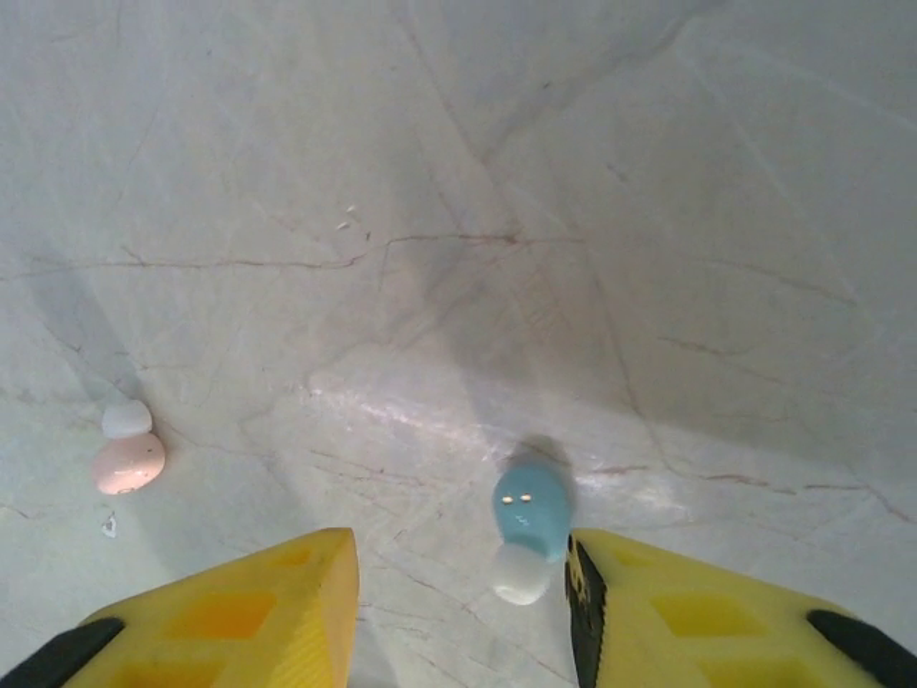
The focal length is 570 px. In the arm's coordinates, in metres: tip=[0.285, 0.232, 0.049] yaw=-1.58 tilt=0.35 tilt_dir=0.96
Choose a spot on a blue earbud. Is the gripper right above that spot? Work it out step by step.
Blue earbud: pixel (527, 505)
Going straight down, the gripper lands at: (507, 458)
Error right in the image ≈ 0.006 m
Error up in the image ≈ -0.008 m
Image right, in the arm's axes = (cos(yaw), sin(yaw)) = (cos(-1.58), sin(-1.58)) = (-0.009, -1.000)
Image up, in the arm's axes = (-sin(yaw), cos(yaw)) = (1.000, -0.009)
Move = error right × image right + error up × image up = 0.006 × (-0.009, -1.000) + (-0.008) × (1.000, -0.009) = (-0.008, -0.006) m
New position = tip + move = (0.285, 0.232) + (-0.008, -0.006) = (0.277, 0.226) m
Distance to move = √((-0.008)² + (-0.006)²) = 0.010 m
Lined up (within 0.02 m)? 0.010 < 0.02, so yes
